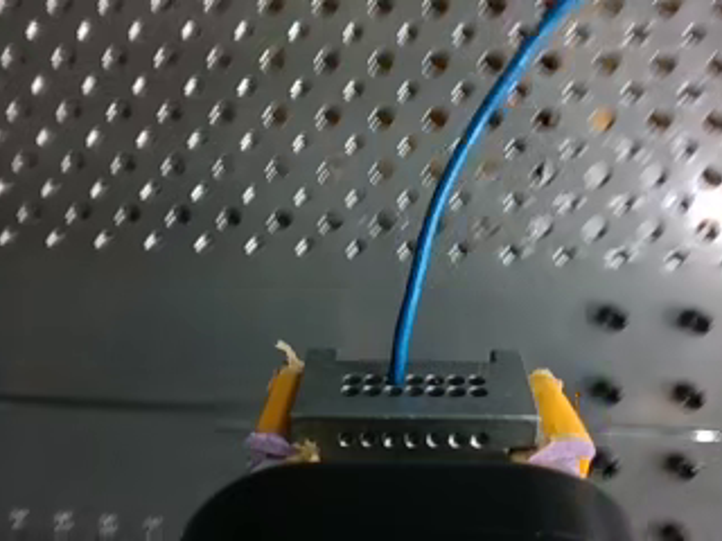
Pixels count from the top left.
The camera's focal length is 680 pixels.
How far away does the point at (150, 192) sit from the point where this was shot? 0.270 m
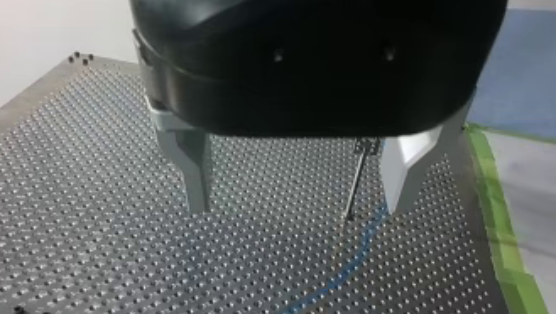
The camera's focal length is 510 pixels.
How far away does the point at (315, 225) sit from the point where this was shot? 0.704 m
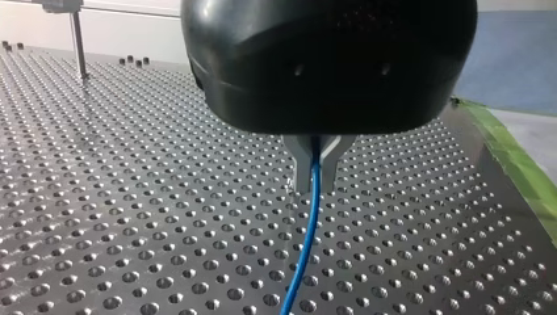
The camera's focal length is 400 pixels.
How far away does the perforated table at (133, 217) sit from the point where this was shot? 0.277 m
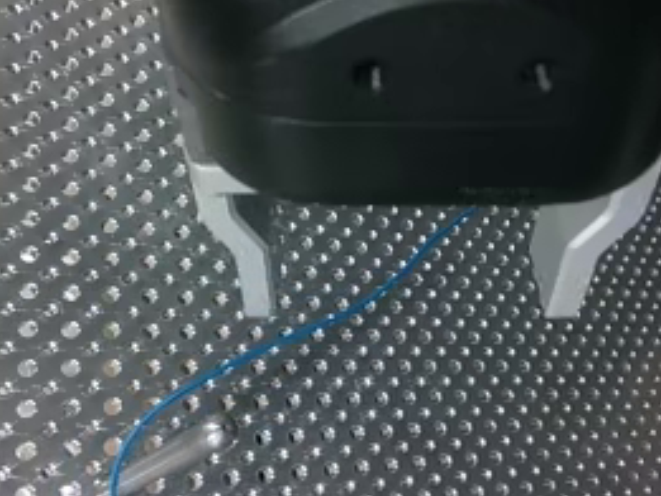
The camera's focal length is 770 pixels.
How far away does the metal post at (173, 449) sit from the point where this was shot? 0.273 m
